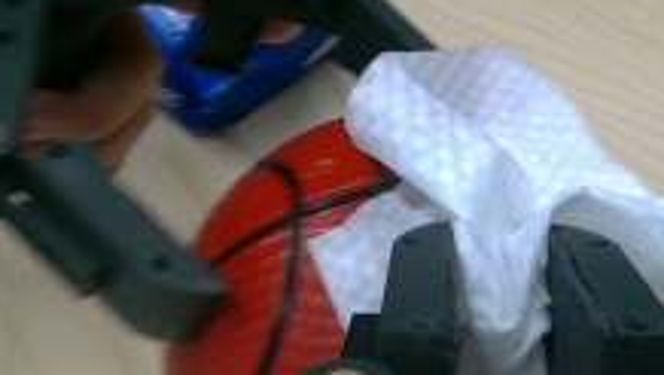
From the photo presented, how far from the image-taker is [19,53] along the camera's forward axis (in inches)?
5.43

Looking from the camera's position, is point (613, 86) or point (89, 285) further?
point (613, 86)

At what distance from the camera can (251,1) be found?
0.608 ft

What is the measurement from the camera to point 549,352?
0.088 meters

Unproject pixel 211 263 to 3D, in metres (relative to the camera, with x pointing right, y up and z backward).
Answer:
(-0.023, -0.015, -0.135)

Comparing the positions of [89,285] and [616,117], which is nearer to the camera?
[89,285]

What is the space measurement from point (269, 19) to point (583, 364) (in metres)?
0.143

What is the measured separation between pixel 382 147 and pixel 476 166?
0.020 meters

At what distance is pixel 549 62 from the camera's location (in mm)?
362

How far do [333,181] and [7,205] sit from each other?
5.6 centimetres

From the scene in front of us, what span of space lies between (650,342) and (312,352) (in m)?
0.052

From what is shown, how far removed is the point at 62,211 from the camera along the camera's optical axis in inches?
4.85

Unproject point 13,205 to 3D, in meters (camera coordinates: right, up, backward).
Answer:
(-0.054, -0.004, -0.126)

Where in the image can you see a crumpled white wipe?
[647,266]

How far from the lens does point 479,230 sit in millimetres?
95

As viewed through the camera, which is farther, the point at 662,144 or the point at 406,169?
the point at 662,144

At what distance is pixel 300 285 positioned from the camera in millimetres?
109

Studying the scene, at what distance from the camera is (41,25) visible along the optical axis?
0.482 feet
